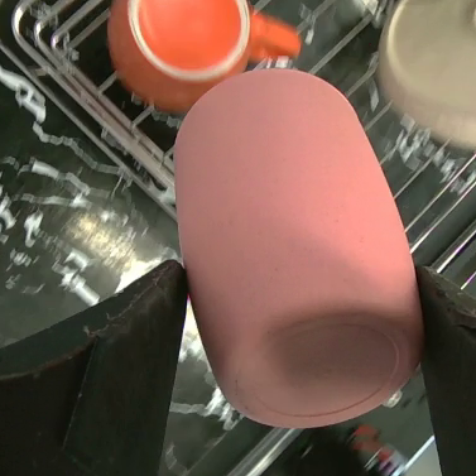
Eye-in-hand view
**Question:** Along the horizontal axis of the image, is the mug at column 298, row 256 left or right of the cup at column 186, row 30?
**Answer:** Right

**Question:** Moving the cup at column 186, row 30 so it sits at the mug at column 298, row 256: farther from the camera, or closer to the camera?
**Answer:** Closer

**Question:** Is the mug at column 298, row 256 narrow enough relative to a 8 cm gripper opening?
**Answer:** Yes

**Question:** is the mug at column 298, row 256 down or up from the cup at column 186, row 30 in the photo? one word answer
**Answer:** Down

